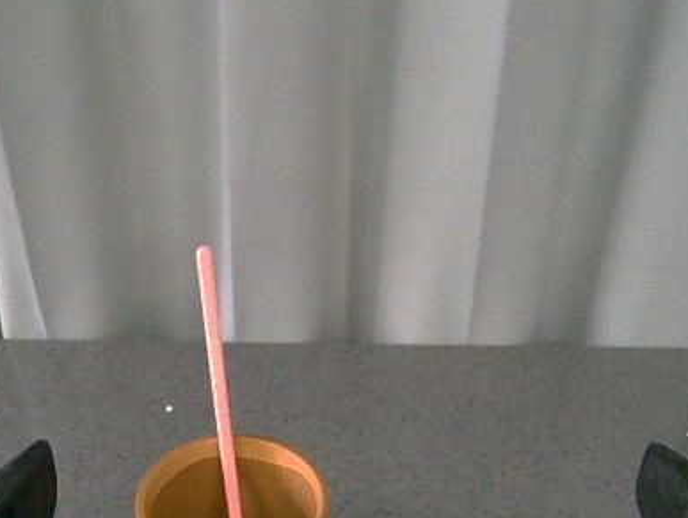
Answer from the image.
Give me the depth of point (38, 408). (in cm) 54.8 centimeters.
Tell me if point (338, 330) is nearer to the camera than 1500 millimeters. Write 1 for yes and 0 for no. 1
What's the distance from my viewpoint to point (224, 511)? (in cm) 33.8 centimeters.
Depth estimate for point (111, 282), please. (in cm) 62.9 centimeters.
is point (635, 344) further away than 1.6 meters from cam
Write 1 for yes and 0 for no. 0
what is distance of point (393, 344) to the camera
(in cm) 65.4 centimeters.
